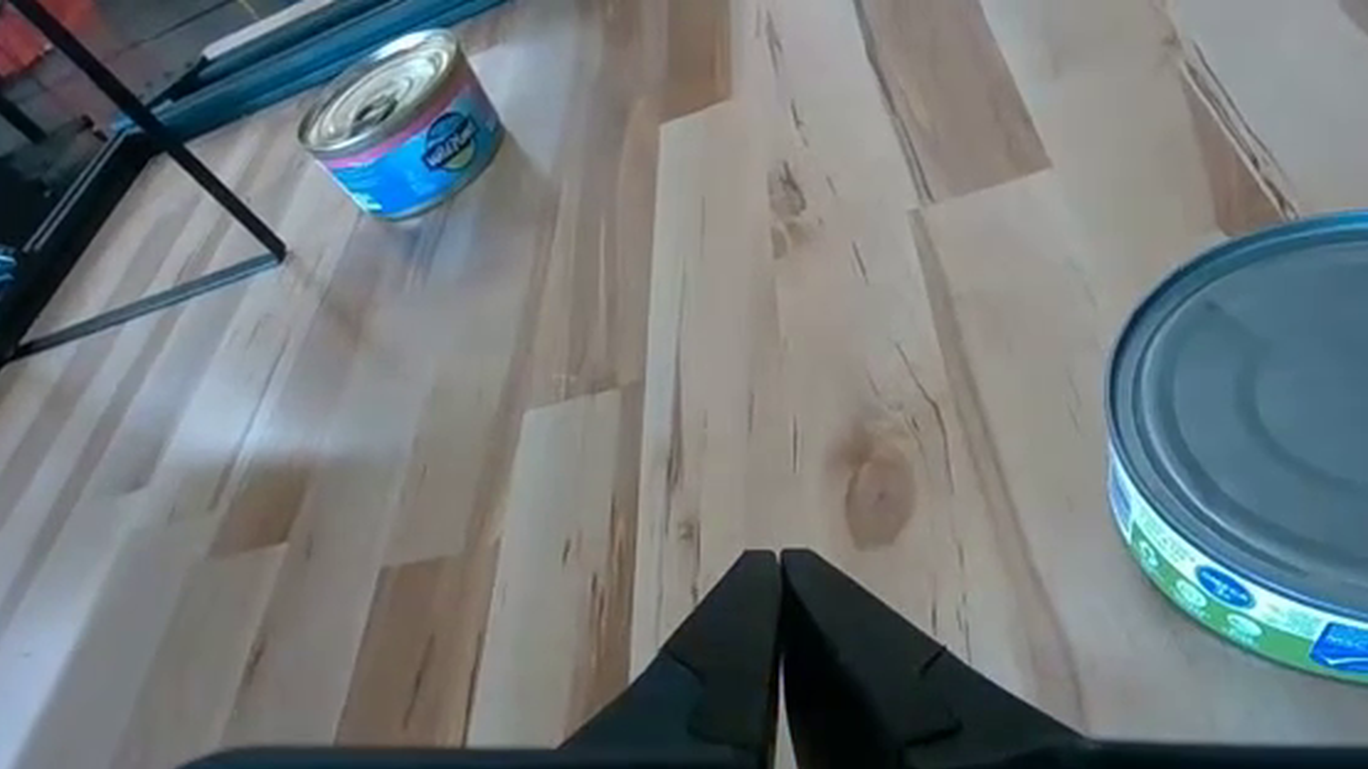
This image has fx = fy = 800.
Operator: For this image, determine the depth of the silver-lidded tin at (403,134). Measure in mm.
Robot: around 342mm
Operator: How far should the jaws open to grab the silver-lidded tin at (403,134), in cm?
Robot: around 8cm
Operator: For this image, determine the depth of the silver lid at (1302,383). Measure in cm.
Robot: around 14cm
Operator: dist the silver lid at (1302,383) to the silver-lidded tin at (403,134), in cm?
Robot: around 34cm
